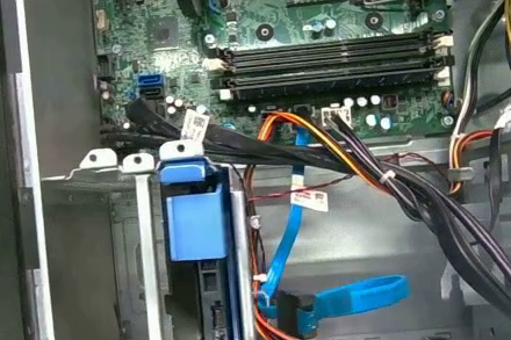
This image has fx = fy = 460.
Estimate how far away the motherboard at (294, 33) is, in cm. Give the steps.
Real size ≈ 24.2 cm
Opposite edges: (95, 33), (448, 33)
Size in pixels = 448 − 95 = 353 px
Depth = focal length × real size / size in pixels = 460 × 24.2 / 353 = 31.5 cm
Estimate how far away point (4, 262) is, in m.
0.173
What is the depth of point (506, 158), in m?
0.256
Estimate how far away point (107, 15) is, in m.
0.327
